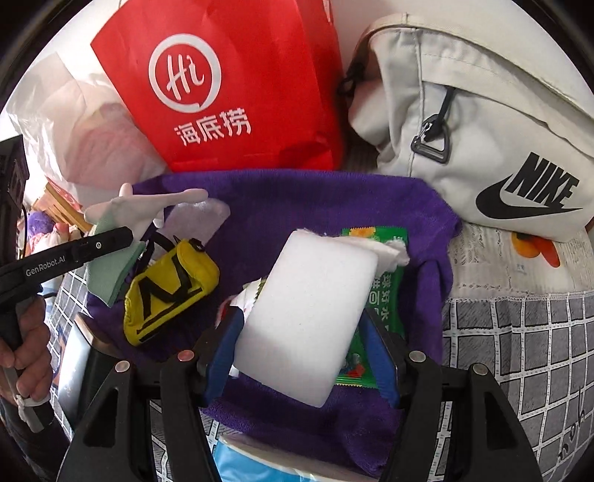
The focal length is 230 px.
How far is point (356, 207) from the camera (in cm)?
19.4
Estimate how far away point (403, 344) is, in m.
0.080
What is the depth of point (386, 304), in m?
0.143
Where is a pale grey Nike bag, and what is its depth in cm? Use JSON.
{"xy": [454, 108], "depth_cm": 11.3}
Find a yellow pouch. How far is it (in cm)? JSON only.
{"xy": [186, 275], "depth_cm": 17.9}
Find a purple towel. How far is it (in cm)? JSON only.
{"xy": [351, 432], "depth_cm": 10.1}
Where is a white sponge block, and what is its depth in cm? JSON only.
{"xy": [293, 342], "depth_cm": 9.5}
